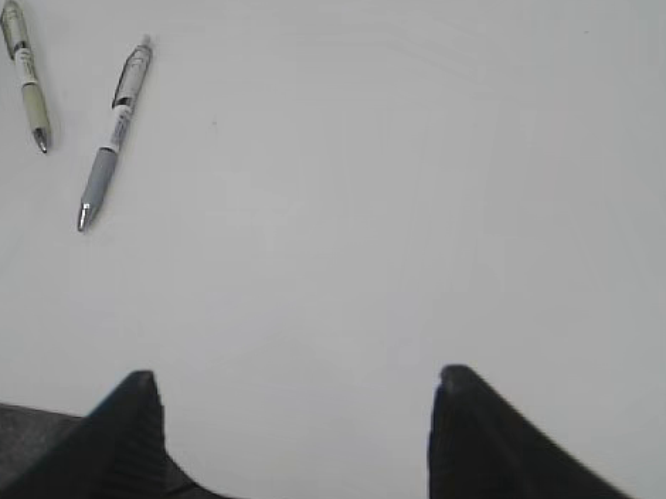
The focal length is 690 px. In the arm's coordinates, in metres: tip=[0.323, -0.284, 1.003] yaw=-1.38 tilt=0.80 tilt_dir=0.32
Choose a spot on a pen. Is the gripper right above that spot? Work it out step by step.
Pen: at (136, 64)
Spot straight below the gripper: (348, 463)
Error right in the picture ≈ -0.130 m
Error up in the picture ≈ 0.257 m
Picture right, in the arm's axes = (cos(yaw), sin(yaw)) = (cos(-1.38), sin(-1.38)) = (0.190, -0.982)
Picture up, in the arm's axes = (-sin(yaw), cos(yaw)) = (0.982, 0.190)
Move = error right · picture right + error up · picture up = -0.130 · (0.190, -0.982) + 0.257 · (0.982, 0.190) = (0.228, 0.176) m
Goal = tip + move = (0.323, -0.284) + (0.228, 0.176) = (0.551, -0.108) m
Distance to move = √(0.228² + 0.176²) = 0.288 m
Lined up (within 0.02 m)? 0.288 ≥ 0.02, so no
